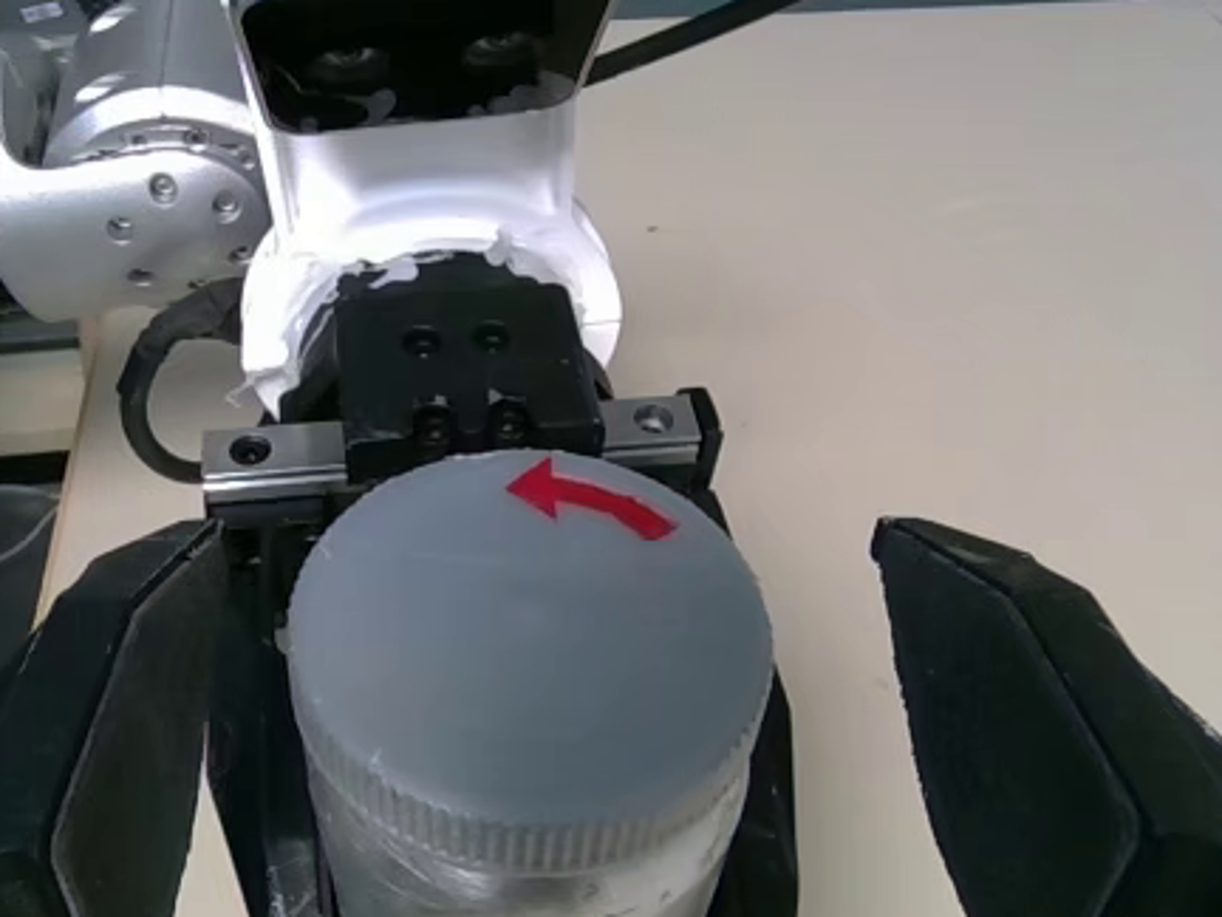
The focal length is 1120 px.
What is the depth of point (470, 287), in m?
0.191
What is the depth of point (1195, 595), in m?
0.338
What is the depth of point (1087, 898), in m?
0.080
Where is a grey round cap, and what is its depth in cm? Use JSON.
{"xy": [533, 635], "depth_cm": 12.0}
